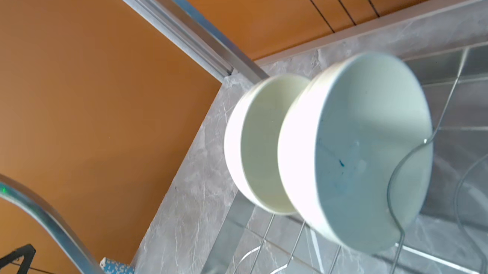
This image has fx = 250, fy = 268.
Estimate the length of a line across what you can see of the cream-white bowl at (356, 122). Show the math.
Physical size ≈ 10.8 cm
Edge pixels: (323, 235), (380, 53)
Size in pixels = sqrt((380 - 323)^2 + (235 - 53)^2) = 191 px
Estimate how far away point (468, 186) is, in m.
0.184
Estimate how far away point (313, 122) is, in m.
0.134
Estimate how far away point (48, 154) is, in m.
0.554
